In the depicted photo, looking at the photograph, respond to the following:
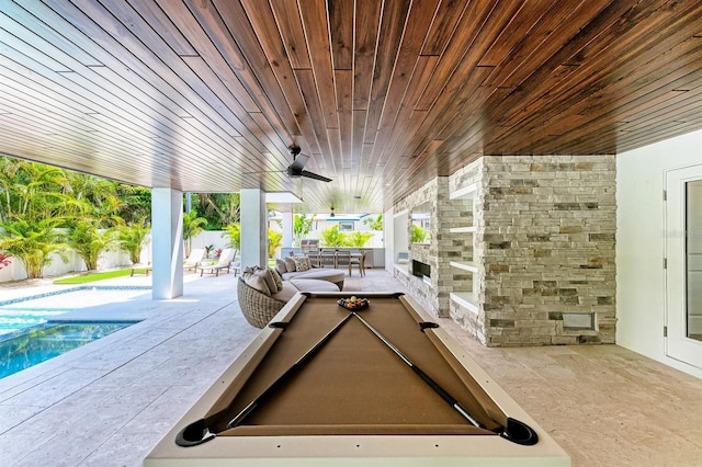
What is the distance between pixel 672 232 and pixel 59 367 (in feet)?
22.4

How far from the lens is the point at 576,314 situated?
14.7 ft

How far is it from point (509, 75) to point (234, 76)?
71.7 inches

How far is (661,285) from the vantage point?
12.5 feet

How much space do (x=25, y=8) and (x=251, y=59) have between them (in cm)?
105

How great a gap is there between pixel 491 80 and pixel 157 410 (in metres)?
3.58

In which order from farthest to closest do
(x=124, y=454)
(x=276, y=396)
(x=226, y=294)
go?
(x=226, y=294), (x=124, y=454), (x=276, y=396)

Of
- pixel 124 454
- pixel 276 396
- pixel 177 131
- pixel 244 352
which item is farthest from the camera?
pixel 177 131

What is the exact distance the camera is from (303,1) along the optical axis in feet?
5.08

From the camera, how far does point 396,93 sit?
2.52 meters

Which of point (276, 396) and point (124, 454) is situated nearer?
point (276, 396)

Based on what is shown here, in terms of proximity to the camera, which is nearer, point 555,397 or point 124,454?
point 124,454

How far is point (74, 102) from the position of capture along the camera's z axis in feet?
8.87

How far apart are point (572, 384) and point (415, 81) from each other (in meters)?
3.18

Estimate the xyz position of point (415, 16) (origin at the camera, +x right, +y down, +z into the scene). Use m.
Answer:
(0.31, -1.06, 1.65)

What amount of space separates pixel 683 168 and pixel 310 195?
6.92 metres

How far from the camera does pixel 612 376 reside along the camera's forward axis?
11.3 feet

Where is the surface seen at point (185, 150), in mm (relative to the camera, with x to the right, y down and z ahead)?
(-2060, -1033, 4207)

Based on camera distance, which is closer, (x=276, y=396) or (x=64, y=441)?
(x=276, y=396)

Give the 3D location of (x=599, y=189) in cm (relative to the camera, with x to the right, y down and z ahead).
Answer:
(326, -58, 443)

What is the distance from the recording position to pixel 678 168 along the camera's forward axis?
3.61 m

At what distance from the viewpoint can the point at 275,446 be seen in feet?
3.49

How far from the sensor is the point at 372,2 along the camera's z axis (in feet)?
5.10
